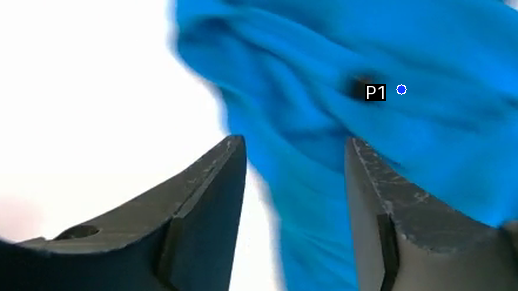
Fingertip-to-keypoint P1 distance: 12 cm.
